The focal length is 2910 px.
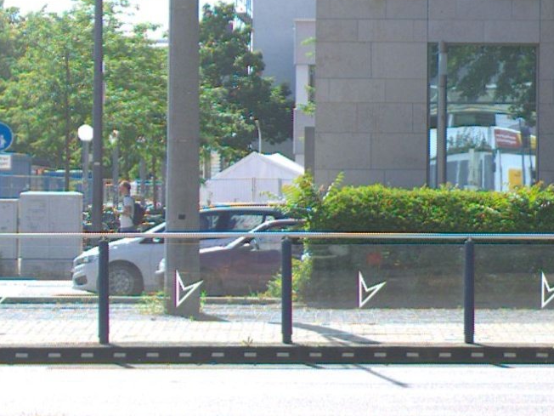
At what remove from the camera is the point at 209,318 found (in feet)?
111

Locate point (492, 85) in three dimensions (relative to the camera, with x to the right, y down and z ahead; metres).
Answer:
(4.83, -2.72, 65.13)

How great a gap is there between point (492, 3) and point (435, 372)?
38.3m

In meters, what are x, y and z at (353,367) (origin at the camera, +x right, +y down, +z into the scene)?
(0.73, 1.52, 27.80)

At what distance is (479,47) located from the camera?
6515 cm

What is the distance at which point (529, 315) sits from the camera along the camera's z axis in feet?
113

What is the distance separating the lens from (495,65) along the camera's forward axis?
65.1 m

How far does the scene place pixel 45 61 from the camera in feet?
255

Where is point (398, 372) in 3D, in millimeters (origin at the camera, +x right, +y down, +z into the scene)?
(1137, 1525, 27191)

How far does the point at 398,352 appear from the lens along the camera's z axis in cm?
2802

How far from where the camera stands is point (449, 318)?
112 feet

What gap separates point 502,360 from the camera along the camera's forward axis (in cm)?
2807

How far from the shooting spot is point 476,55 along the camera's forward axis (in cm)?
6509

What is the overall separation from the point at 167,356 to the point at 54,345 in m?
1.10
